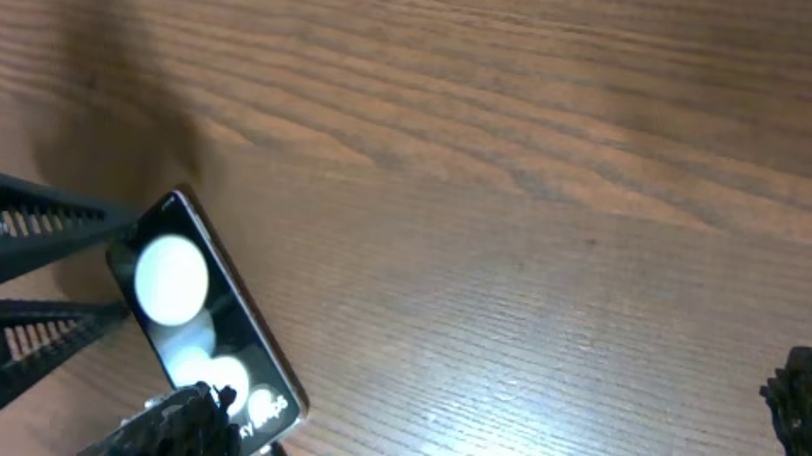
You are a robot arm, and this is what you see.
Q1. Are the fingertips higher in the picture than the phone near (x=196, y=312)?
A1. no

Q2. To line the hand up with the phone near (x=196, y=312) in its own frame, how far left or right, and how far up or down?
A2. left by 6.8 inches; down by 4.7 inches

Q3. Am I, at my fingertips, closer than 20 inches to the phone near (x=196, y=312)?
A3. yes

